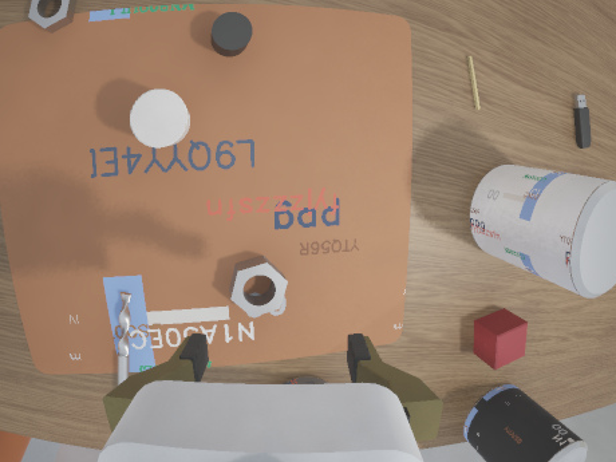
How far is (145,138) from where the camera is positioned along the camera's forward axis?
188 millimetres

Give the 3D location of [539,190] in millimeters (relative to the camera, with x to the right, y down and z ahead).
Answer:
(147, -25, 231)

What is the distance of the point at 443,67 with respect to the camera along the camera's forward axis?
266mm

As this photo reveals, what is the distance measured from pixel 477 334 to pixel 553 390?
18.0 centimetres

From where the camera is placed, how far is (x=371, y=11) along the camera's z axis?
244 millimetres

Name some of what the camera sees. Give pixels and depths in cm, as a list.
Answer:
- nut (260, 300): 25.8 cm
- cap (231, 34): 20.7 cm
- cube (500, 338): 29.2 cm
- can (556, 225): 20.9 cm
- cylinder (160, 118): 18.7 cm

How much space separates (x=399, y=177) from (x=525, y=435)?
0.795ft

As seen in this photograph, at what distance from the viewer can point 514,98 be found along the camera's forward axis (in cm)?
28.7

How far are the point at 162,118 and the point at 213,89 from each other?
0.054m

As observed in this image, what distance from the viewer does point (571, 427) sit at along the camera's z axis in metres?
0.945

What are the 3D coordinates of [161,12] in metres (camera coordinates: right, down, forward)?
(-0.088, -0.132, 0.211)

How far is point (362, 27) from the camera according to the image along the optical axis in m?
0.244

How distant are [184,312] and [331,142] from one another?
146mm

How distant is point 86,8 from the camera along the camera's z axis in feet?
0.653

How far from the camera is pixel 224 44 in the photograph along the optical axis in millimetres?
207
